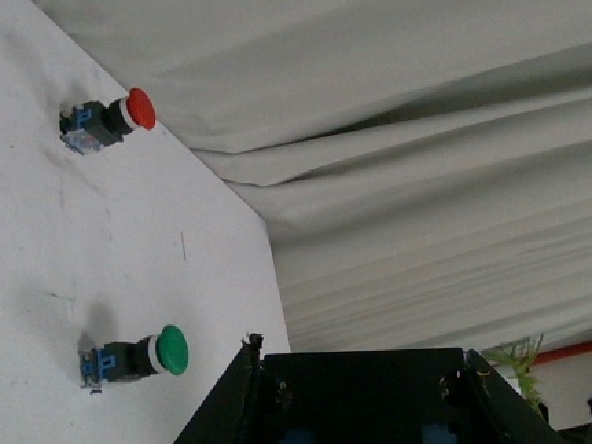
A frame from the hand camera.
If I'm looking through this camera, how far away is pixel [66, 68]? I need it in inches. 20.5
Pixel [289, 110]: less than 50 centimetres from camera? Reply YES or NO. NO
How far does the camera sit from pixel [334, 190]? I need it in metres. 0.898
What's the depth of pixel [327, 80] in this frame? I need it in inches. 25.3
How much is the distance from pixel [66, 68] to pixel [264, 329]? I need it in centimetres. 49.9
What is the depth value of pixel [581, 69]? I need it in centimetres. 69.0
